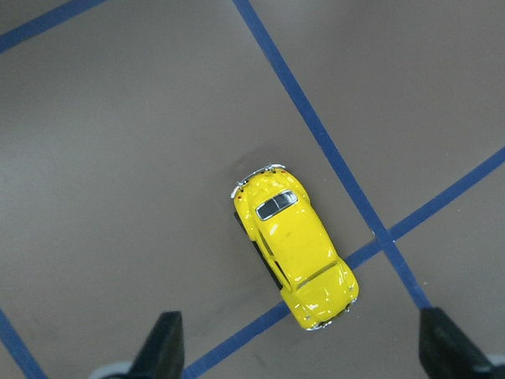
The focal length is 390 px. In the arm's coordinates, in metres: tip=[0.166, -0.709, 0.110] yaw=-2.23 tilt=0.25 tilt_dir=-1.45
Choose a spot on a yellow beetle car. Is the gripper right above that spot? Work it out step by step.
Yellow beetle car: pixel (316, 284)
Going straight down, the gripper lands at: (260, 276)
Offset right in the image ≈ 0.031 m
Offset up in the image ≈ -0.001 m
Image right, in the arm's axes = (cos(yaw), sin(yaw)) = (cos(-2.23), sin(-2.23)) = (-0.612, -0.790)
Image up, in the arm's axes = (-sin(yaw), cos(yaw)) = (0.790, -0.612)
Move = offset right × image right + offset up × image up = 0.031 × (-0.612, -0.790) + (-0.001) × (0.790, -0.612) = (-0.020, -0.024) m
Goal = tip + move = (0.166, -0.709) + (-0.020, -0.024) = (0.146, -0.733) m
Distance to move = √((-0.020)² + (-0.024)²) = 0.031 m
Lined up (within 0.02 m)? 0.031 ≥ 0.02, so no
